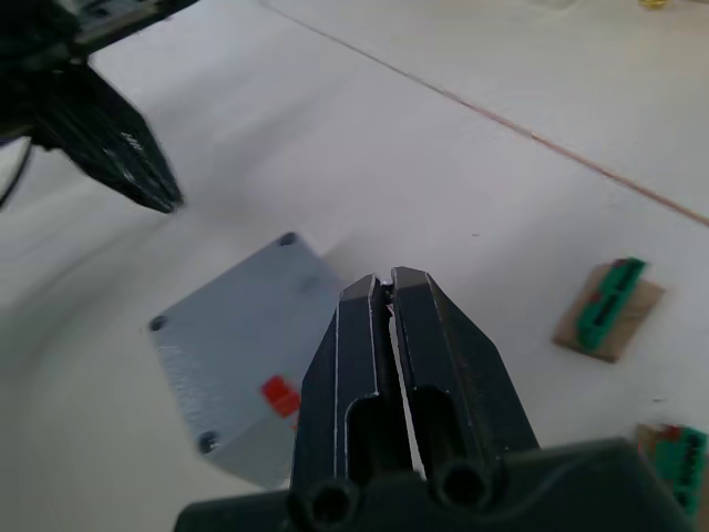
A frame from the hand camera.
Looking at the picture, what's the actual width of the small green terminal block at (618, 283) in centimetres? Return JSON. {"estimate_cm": 1.3}
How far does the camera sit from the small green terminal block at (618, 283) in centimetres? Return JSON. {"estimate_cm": 18.4}
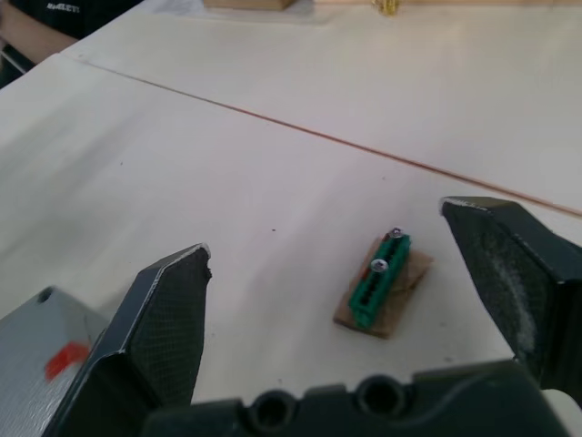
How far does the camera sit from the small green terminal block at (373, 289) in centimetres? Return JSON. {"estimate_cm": 14.4}
